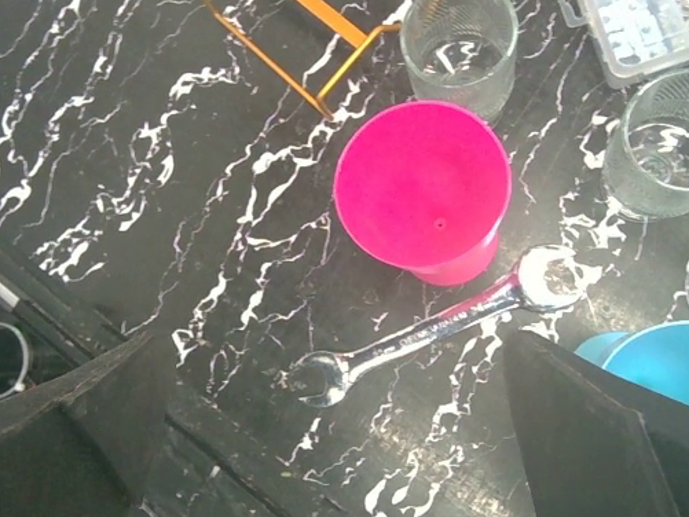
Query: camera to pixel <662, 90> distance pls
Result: 33.0 cm
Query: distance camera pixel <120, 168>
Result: 52.3 cm
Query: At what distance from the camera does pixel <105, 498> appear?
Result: 10.6 cm
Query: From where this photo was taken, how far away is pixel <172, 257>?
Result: 49.9 cm
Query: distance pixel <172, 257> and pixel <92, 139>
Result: 13.9 cm
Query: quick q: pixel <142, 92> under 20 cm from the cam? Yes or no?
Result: no
